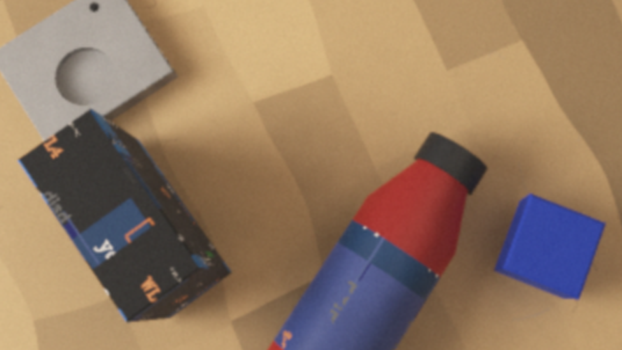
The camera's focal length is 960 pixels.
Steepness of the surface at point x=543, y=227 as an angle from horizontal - 0 degrees
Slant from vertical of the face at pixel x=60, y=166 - 90 degrees
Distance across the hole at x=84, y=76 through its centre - 2.7cm
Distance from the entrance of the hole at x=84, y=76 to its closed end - 0.5cm
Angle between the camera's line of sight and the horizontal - 82 degrees
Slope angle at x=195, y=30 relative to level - 0 degrees
